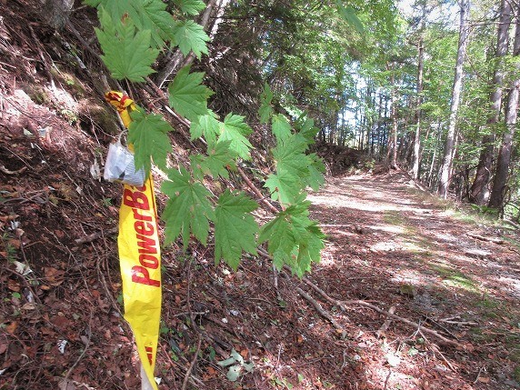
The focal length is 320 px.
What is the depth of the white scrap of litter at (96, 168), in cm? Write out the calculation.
Endpoints: (95, 157), (99, 180)
True size ≈ 21.4 cm
Apparent size = √((99 − 95)² + (180 − 157)²) = 23 px
Depth = focal length × true size ÷ apparent size = 320 × 21.4 ÷ 23 = 297.7 cm
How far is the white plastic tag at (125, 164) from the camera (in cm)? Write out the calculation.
Endpoints: (119, 141), (119, 182)
True size ≈ 16.6 cm
Apparent size = 182 − 141 = 41 px
Depth = focal length × true size ÷ apparent size = 320 × 16.6 ÷ 41 = 129.6 cm
